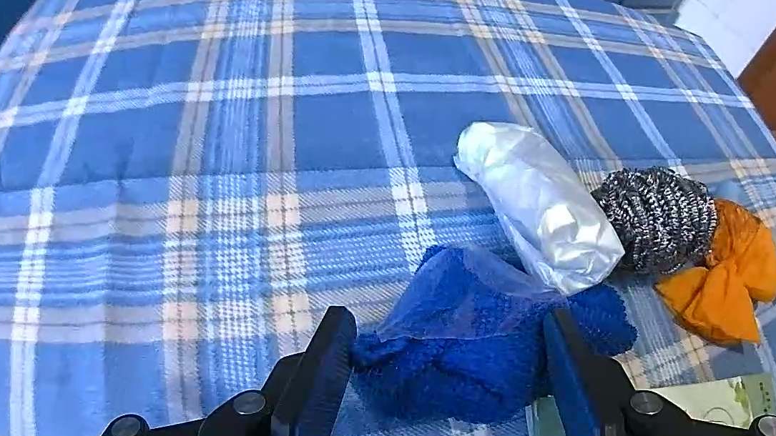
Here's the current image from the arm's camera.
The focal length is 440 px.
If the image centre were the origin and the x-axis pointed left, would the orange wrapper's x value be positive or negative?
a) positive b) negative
b

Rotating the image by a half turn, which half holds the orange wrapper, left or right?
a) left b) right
a

